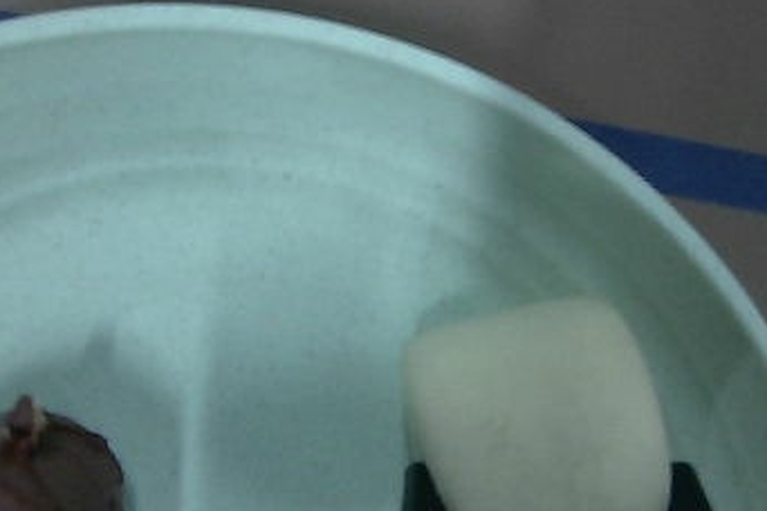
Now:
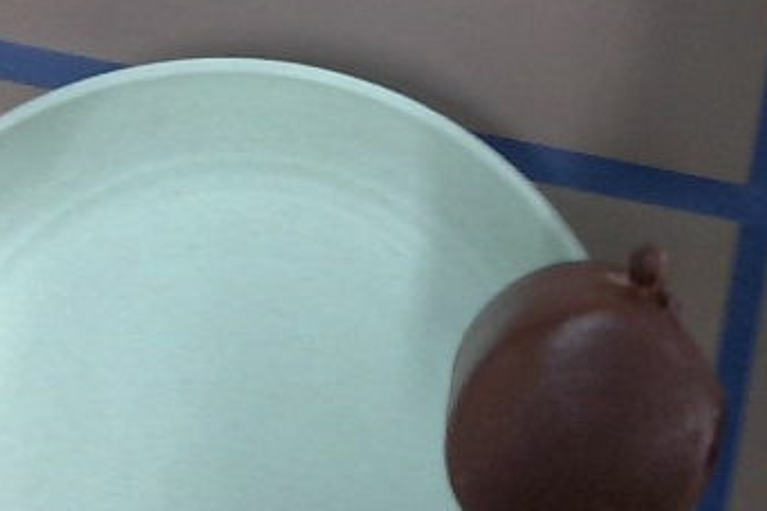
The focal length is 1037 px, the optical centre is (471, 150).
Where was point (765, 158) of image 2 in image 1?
out of view
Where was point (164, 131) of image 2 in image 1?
[78, 121]
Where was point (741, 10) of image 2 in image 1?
out of view
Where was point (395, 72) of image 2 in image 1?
[443, 23]
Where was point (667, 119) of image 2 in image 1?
out of view
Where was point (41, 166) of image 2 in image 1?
out of view
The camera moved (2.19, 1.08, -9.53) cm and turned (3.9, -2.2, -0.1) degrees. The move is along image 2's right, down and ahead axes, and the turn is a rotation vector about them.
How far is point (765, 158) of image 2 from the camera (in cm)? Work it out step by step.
Match in image 1: out of view, so can't triangulate
Estimated depth ~ 27.8 cm
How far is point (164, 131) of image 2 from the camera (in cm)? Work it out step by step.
Match in image 1: (78, 121)
Lens distortion: small
With the camera's turn undone = (78, 121) rotated by (-3.9, 2.2, 0.1) degrees = (123, 191)
Shift in y = 191 - 131 = 60 px
Pixels from centre = 191 - 150 = 41 px
Depth = (focal length * move down - pixels from centre * move ahead) / shift = (1037 * 1.08 - 41 * (-9.53)) / 60 = (1119.96 - (-390.73)) / 60 = 1510.69 / 60 = 25.2 cm
